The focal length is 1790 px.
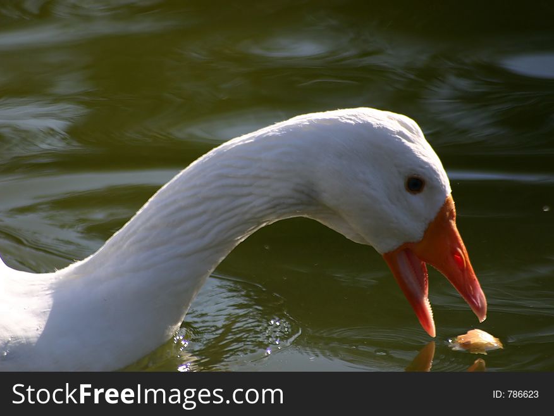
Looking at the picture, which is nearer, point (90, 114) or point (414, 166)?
point (414, 166)

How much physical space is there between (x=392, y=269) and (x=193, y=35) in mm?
8827

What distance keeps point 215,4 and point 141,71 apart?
2761 millimetres

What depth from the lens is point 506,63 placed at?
53.9 feet

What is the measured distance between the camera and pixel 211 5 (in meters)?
18.0

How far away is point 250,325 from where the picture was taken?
9578 millimetres

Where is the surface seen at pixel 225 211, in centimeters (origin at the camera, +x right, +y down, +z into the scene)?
(-22, 2, 775)

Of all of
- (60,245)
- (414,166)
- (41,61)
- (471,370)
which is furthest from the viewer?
(41,61)

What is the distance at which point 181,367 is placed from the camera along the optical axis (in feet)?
28.7

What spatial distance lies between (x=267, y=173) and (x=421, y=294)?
3.98 ft

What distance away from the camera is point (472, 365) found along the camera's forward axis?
8906mm

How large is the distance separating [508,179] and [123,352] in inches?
231

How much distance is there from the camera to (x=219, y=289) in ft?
33.9

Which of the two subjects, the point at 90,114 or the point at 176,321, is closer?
the point at 176,321

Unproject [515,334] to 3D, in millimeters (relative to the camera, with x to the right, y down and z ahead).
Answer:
(1275, 672, 9578)

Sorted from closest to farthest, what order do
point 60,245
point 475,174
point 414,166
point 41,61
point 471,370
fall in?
point 414,166
point 471,370
point 60,245
point 475,174
point 41,61

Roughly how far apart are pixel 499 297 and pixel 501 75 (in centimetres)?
606

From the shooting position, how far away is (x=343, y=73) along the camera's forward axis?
1570 centimetres

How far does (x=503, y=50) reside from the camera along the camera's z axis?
16.8 m

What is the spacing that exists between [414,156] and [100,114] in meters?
7.22

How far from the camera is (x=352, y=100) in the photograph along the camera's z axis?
1480 cm

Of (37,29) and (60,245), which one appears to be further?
(37,29)

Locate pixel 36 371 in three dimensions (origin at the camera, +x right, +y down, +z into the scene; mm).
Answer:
(-997, 680, 7449)
